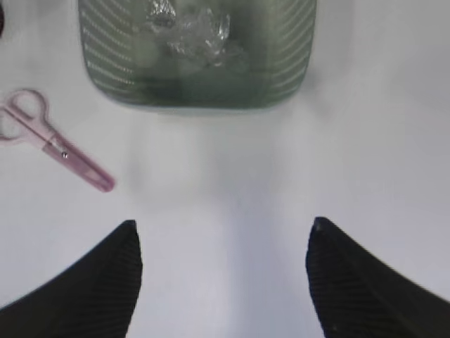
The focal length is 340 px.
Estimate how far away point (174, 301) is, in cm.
30.7
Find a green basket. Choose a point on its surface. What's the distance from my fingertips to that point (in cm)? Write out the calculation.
Where the fingertips would meet: pixel (223, 228), depth ≈ 12.1 cm
Green basket: pixel (281, 70), depth ≈ 28.2 cm
Forward = object depth - fingertip depth = 28.2 - 12.1 = 16.1 cm
Right of the fingertips ≈ 4.6 cm
Down from the fingertips ≈ -9.5 cm
Total distance = √(forward² + right² + down²) = √(16.1² + 4.6² + (-9.5)²) = 19.3 cm
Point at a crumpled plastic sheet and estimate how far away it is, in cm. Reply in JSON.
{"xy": [185, 29], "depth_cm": 31.1}
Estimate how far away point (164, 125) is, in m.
0.311
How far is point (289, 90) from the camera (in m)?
0.246
